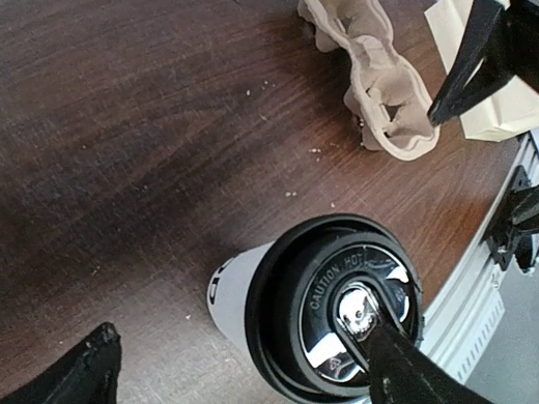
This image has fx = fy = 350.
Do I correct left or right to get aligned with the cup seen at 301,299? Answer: Right
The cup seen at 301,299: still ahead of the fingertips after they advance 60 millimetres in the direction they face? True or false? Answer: False
